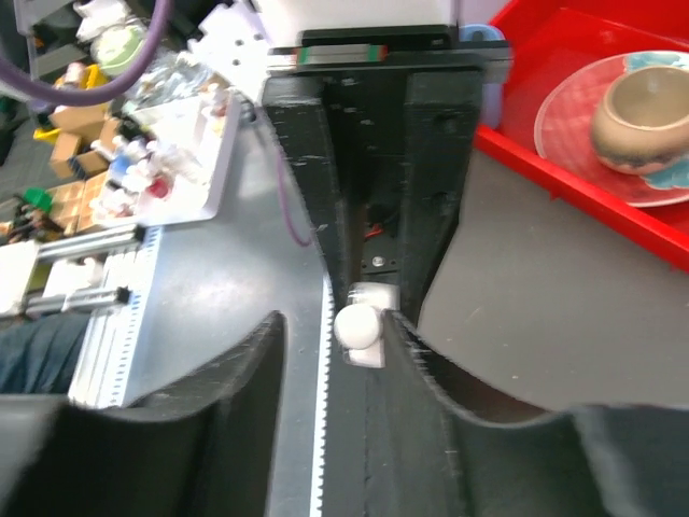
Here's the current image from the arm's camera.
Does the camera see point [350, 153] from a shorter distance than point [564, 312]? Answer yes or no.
yes
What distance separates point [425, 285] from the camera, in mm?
174 millimetres
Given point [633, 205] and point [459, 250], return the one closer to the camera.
point [633, 205]
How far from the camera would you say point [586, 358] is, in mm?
442 millimetres
